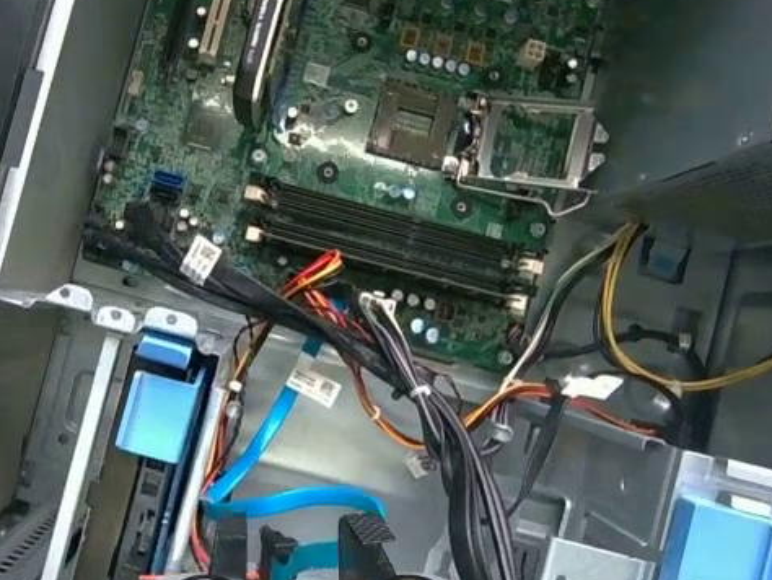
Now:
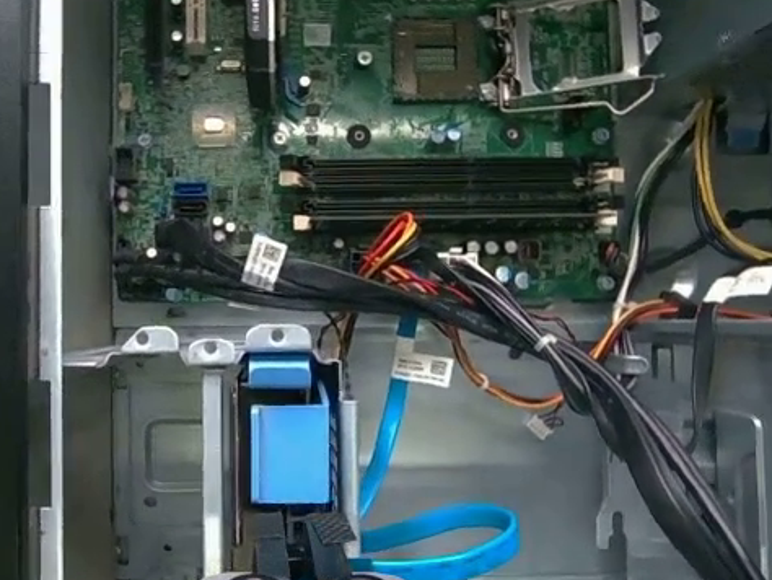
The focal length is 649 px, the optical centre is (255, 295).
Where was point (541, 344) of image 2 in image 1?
[415, 392]
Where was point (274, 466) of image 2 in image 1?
[141, 423]
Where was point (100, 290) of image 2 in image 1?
[67, 245]
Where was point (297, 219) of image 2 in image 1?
[250, 229]
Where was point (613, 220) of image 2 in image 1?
[520, 305]
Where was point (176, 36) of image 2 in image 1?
[193, 43]
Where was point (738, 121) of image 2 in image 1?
[661, 249]
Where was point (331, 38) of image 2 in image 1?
[327, 80]
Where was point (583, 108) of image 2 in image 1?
[525, 201]
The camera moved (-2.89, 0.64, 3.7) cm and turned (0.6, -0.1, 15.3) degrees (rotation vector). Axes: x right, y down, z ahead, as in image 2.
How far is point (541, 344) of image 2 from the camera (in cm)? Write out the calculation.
Match in image 1: (415, 392)
Lens distortion: small
Without the rotation = (415, 392) rotated by (-0.6, 0.1, -15.3) degrees = (437, 353)
Disparity in x = 437 - 541 = -104 px
Pixels from centre = 437 - 255 = 182 px
Depth = (focal length × move right - pixels from centre × move ahead) / disparity = (649 × (-2.89) - 182 × 3.7) / (-104) = (-1875.61 - 673.4) / (-104) = -2549.01 / (-104) = 24.5 cm
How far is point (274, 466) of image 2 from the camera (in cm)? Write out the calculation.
Match in image 1: (141, 423)
Lens distortion: small
Without the rotation = (141, 423) rotated by (-0.6, 0.1, -15.3) degrees = (181, 455)
Disparity in x = 181 - 274 = -93 px
Pixels from centre = 181 - 255 = -74 px
Depth = (focal length × move right - pixels from centre × move ahead) / disparity = (649 × (-2.89) - (-74) × 3.7) / (-93) = (-1875.61 - (-273.8)) / (-93) = -1601.81 / (-93) = 17.2 cm
